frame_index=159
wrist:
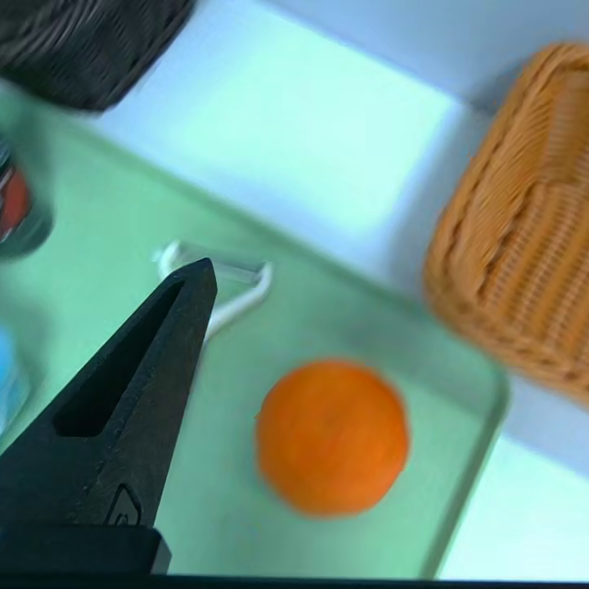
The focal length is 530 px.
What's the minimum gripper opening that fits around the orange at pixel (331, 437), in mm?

About 68 mm.

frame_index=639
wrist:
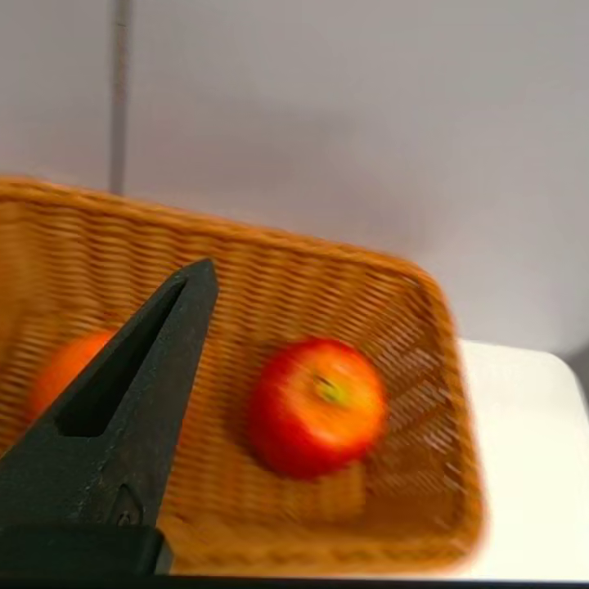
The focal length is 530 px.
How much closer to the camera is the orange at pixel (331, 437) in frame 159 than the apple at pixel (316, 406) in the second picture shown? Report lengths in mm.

60 mm.

